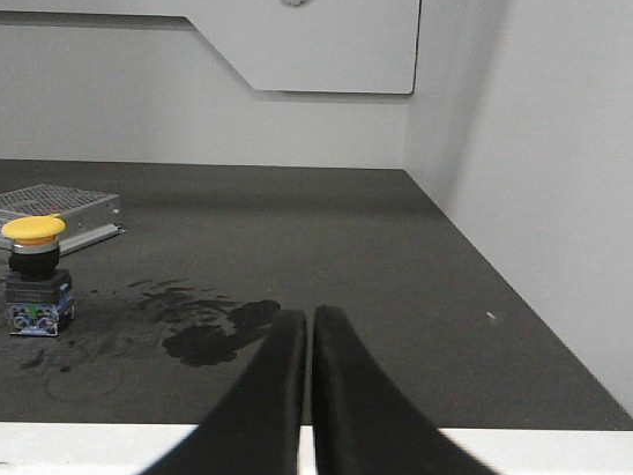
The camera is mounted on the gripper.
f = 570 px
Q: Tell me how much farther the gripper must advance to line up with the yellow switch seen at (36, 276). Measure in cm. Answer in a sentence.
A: Only counting the approach direction, the yellow switch seen at (36, 276) is forward of the fingertip plane by 24.1 centimeters.
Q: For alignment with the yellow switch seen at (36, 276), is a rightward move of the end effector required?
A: no
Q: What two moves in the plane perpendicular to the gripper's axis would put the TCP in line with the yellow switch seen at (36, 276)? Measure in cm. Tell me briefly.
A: Go 17.8 centimeters left and 11.0 centimeters down.
